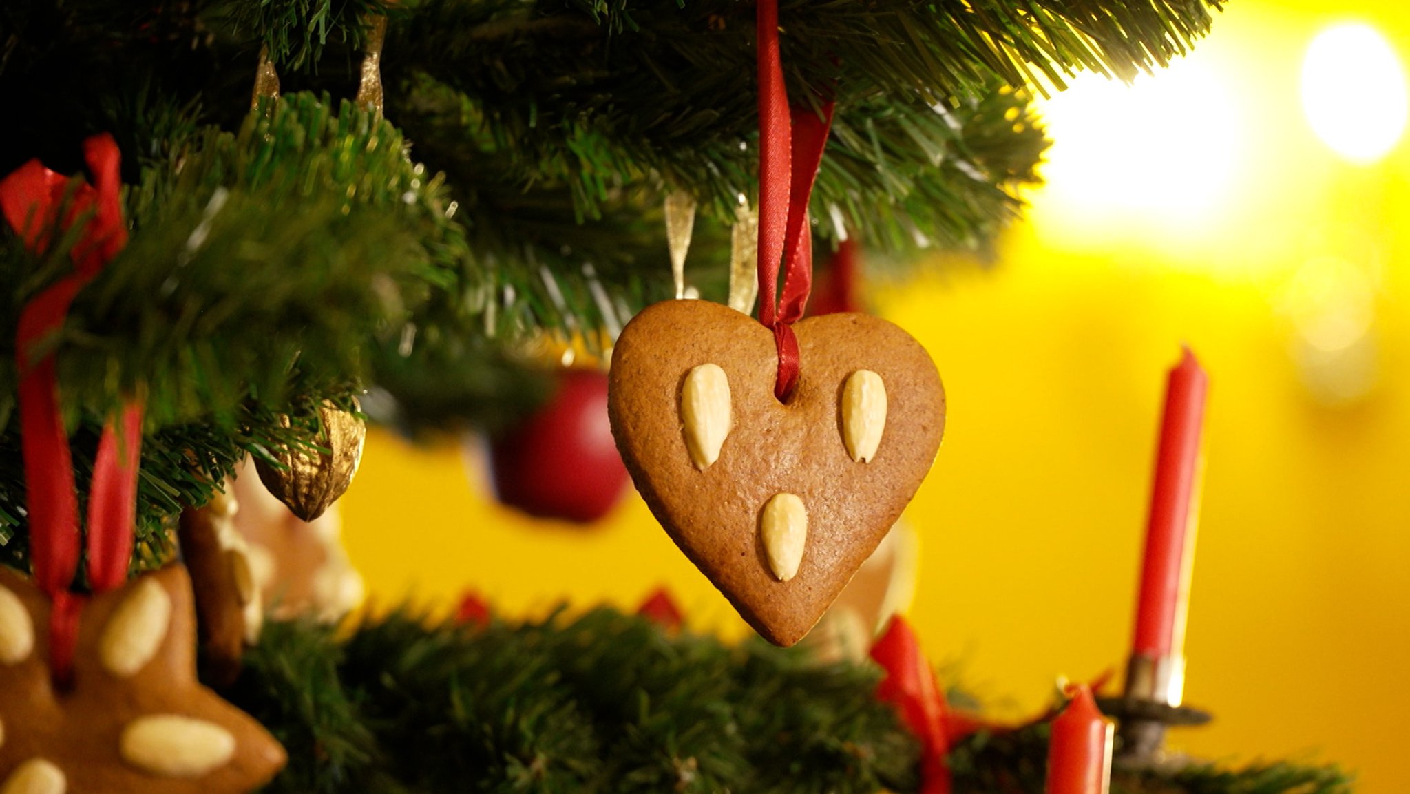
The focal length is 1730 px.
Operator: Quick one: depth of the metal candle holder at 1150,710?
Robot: 48.7 cm.
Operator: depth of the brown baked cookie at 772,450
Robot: 40.3 cm.
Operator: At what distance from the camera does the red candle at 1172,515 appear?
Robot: 49.8 cm.
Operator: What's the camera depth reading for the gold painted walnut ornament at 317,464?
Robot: 40.8 cm.
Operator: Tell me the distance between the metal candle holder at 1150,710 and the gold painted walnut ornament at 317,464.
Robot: 24.1 cm.
